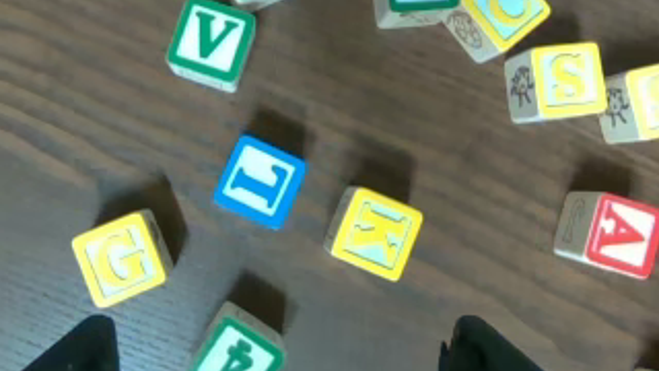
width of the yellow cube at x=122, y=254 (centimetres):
3.3
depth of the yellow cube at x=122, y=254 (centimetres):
26.6
